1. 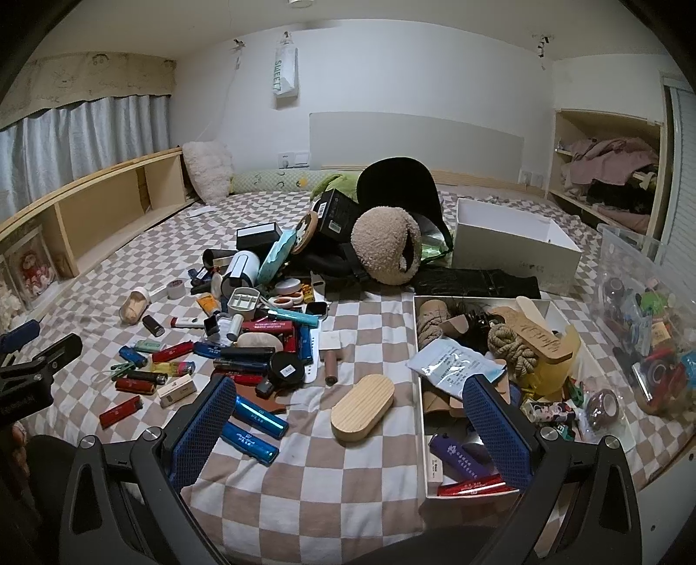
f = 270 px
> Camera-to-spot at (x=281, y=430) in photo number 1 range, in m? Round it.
0.26
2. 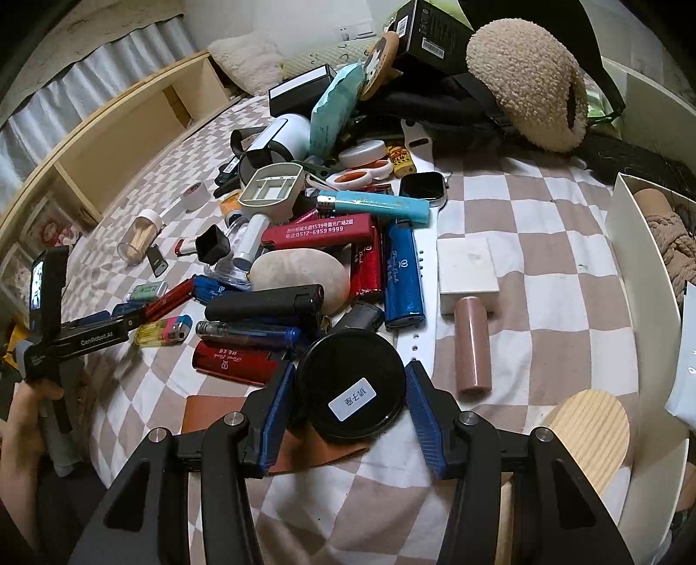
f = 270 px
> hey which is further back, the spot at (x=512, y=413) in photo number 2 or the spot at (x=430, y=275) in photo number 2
spot at (x=430, y=275) in photo number 2
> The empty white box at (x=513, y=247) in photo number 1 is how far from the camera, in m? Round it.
0.48
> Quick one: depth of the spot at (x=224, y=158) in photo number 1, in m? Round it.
1.14
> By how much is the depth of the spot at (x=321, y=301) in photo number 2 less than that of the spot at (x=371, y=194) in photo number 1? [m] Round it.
0.36
